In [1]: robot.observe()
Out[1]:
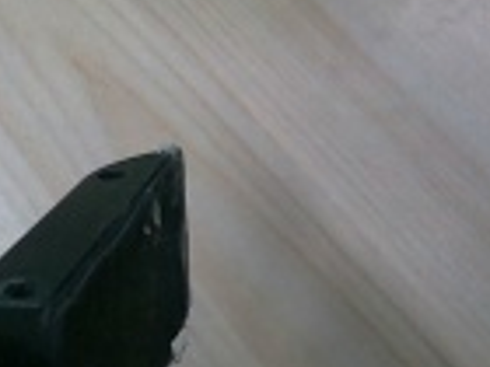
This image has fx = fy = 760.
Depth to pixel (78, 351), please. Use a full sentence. The depth of pixel (78, 351) is 69 mm.
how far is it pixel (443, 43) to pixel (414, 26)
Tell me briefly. Straight-line distance, pixel (443, 43) to pixel (414, 26): 6 mm.
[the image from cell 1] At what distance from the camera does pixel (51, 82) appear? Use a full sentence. Pixel (51, 82) sits 144 mm from the camera.
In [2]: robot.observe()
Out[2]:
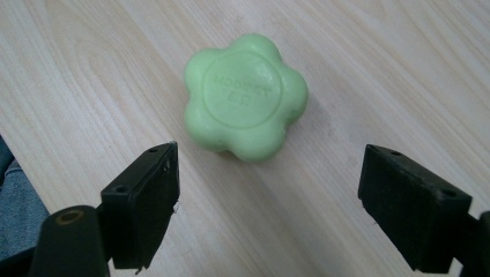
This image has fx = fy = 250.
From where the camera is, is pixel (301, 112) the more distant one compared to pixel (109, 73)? no
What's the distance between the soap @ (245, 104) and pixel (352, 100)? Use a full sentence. Measured in 3D, the distance from the soap @ (245, 104) to pixel (352, 100) is 76 mm.
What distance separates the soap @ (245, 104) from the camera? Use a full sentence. From the viewpoint of this photo, the soap @ (245, 104) is 118 mm away.
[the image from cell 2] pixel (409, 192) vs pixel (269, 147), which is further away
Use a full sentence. Checking pixel (409, 192) against pixel (269, 147), the farther from the camera turns out to be pixel (269, 147).
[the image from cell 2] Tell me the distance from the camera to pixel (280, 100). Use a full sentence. The camera depth at pixel (280, 100) is 119 mm.
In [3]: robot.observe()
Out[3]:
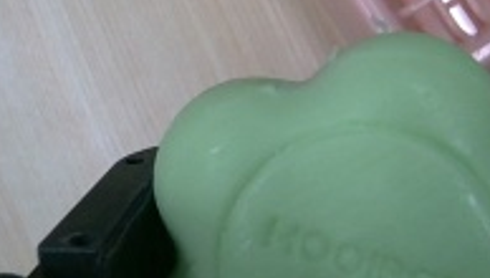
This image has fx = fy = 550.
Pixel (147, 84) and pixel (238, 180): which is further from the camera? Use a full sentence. Checking pixel (147, 84) against pixel (238, 180), the farther from the camera turns out to be pixel (147, 84).
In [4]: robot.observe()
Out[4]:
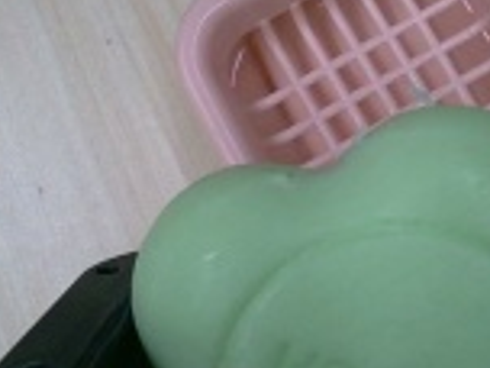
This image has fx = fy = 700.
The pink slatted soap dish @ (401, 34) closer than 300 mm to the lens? yes
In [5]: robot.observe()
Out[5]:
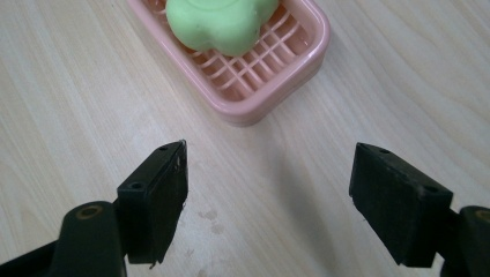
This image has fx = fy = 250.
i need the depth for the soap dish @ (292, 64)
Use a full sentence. The camera is separated from the soap dish @ (292, 64) by 141 mm.
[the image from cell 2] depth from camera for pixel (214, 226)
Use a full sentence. Seen from the camera, pixel (214, 226) lies at a depth of 145 mm.
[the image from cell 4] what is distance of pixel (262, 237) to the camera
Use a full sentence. Seen from the camera, pixel (262, 237) lies at a depth of 71 mm.
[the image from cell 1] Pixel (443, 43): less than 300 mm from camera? yes
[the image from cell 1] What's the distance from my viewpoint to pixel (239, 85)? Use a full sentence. Judging by eye, pixel (239, 85) is 137 mm from the camera.
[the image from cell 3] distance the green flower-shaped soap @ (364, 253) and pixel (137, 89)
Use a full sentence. The vector from the green flower-shaped soap @ (364, 253) to pixel (137, 89) has a length of 133 mm.
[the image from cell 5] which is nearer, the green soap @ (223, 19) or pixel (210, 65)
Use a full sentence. Weighing the green soap @ (223, 19) against pixel (210, 65) for camera distance, the nearer is the green soap @ (223, 19).
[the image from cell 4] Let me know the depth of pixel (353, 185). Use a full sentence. Looking through the camera, pixel (353, 185) is about 71 mm away.
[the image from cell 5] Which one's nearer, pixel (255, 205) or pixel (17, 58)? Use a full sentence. In the depth comparison of pixel (255, 205) and pixel (17, 58), the closer one is pixel (255, 205).
